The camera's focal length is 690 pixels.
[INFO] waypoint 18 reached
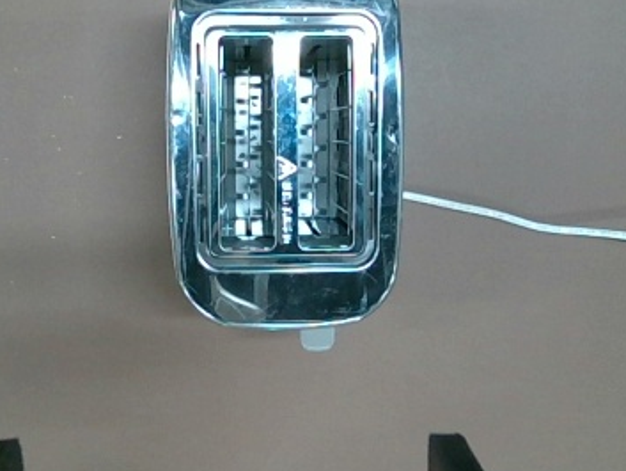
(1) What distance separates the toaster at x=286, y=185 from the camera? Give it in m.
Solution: 0.449 m
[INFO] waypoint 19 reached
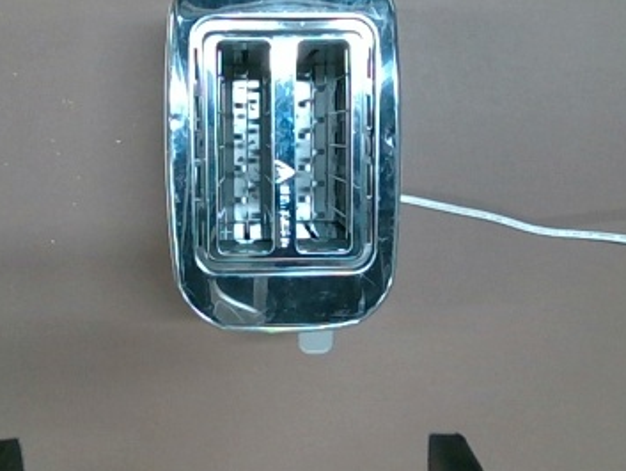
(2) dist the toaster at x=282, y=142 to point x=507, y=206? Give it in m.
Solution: 0.292 m
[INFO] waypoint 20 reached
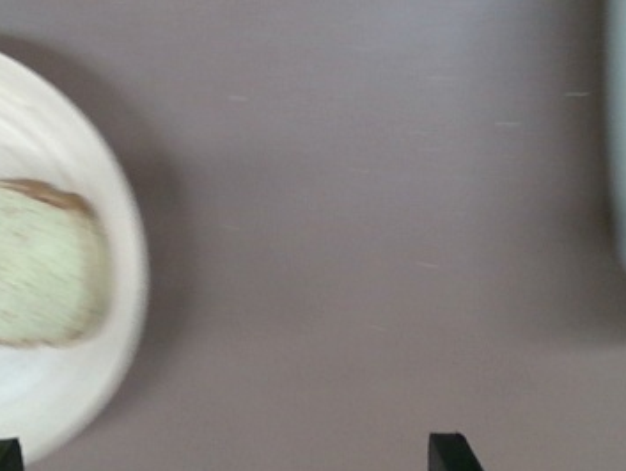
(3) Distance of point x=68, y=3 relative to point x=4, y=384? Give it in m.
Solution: 0.267 m
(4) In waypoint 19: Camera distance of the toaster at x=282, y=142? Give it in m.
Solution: 0.445 m
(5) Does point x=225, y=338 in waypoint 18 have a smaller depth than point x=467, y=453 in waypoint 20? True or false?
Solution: False
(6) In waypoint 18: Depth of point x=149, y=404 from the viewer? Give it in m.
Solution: 0.647 m
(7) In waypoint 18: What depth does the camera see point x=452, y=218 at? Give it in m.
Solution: 0.649 m
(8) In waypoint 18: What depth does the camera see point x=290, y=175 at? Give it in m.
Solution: 0.448 m
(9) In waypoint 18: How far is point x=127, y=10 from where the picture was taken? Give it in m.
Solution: 0.591 m
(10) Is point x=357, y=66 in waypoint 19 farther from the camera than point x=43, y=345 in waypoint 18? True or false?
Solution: False
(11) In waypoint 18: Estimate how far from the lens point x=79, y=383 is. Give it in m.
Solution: 0.637 m
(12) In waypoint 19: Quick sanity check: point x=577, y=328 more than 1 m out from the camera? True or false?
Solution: False
